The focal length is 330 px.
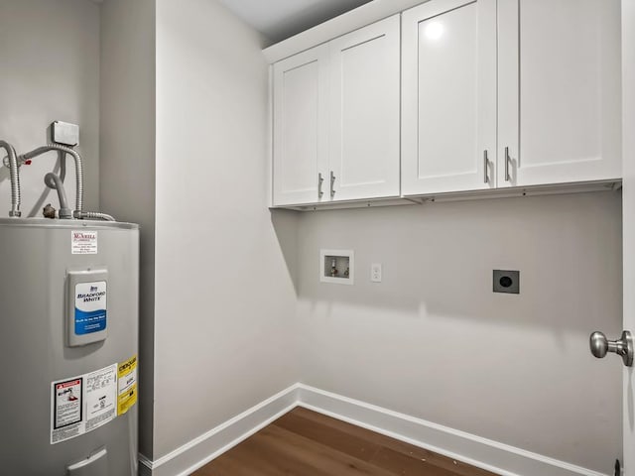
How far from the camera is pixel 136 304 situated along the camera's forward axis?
1.39 m

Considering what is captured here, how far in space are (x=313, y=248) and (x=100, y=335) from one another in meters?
1.35

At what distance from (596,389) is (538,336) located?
289 mm

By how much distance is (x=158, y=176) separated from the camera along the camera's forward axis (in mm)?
1534

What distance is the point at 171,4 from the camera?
5.18 ft

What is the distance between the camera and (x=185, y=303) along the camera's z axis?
1.63 meters

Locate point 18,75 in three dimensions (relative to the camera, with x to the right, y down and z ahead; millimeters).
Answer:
(-1382, -750, 1528)

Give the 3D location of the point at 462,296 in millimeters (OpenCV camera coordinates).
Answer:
(769, 307, 1751)

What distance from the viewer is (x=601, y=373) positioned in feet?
4.72

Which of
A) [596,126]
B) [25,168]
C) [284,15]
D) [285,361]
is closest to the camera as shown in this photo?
[596,126]

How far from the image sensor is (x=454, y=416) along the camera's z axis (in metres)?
1.77

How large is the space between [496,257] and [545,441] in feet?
2.87

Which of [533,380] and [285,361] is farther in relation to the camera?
[285,361]

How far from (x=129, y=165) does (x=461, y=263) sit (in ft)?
5.85

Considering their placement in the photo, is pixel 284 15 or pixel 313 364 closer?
pixel 284 15

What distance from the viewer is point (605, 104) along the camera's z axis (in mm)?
1202

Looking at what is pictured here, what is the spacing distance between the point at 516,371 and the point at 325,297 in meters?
1.13

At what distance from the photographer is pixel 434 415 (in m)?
1.83

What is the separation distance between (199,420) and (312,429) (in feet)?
2.24

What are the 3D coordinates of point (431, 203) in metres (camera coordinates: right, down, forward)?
(0.63, -0.19, 1.84)

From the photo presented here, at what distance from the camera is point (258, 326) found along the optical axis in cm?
206

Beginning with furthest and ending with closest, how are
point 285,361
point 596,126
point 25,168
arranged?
point 285,361
point 25,168
point 596,126

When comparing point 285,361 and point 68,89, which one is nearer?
point 68,89
